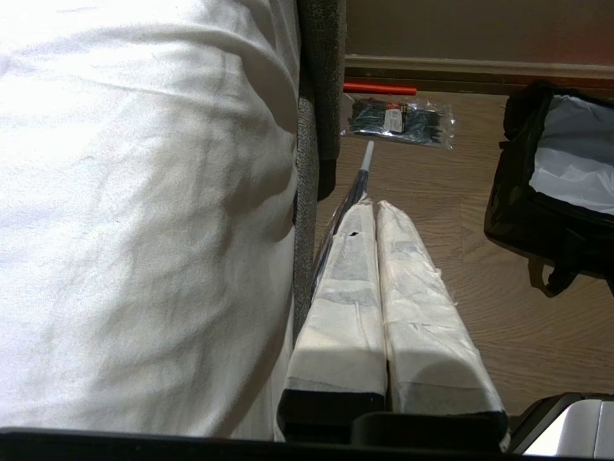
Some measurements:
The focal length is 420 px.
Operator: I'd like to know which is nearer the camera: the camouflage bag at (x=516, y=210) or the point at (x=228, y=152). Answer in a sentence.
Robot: The point at (x=228, y=152) is nearer the lens.
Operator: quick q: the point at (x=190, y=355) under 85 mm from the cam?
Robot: no
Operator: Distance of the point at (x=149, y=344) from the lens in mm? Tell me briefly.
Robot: Around 152 mm.
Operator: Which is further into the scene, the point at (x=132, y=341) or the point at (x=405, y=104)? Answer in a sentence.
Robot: The point at (x=405, y=104) is further.
